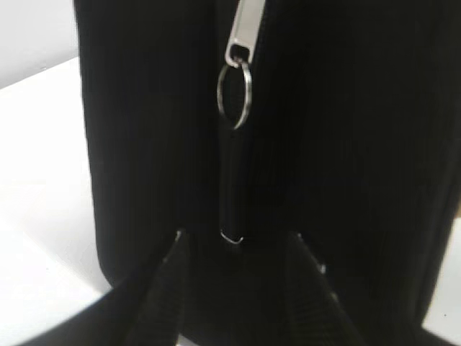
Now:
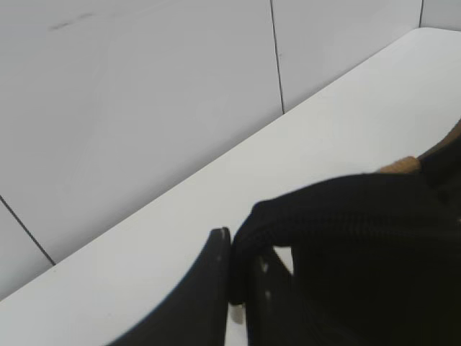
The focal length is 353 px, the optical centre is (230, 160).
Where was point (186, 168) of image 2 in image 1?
out of view
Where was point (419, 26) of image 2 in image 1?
out of view
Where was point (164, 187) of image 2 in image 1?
out of view
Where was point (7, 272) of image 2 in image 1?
out of view
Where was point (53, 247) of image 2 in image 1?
out of view
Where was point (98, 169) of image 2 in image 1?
out of view
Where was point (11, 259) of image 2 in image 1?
out of view
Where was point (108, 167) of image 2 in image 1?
out of view
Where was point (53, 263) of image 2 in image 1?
out of view
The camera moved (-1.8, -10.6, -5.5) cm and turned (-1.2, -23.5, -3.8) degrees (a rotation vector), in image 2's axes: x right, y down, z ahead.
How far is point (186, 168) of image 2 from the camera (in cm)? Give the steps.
Match in image 1: out of view, so can't triangulate
Estimated depth ≈ 48.6 cm
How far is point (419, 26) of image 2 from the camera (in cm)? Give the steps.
Match in image 1: out of view, so can't triangulate
Estimated depth ≈ 72.5 cm
